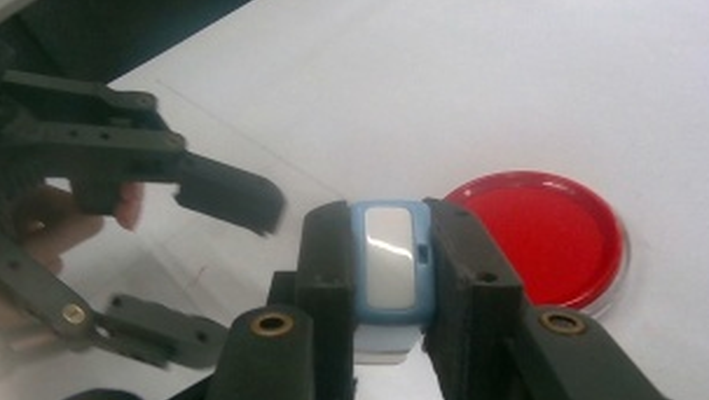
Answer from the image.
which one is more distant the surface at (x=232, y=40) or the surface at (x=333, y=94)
The surface at (x=232, y=40)

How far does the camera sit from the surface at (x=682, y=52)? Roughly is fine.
Roughly 28 centimetres

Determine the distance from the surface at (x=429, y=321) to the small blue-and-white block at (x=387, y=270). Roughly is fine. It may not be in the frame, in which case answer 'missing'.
Roughly 1 centimetre

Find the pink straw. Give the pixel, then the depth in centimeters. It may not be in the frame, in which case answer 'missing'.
missing

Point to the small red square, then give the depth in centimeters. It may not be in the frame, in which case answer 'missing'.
missing

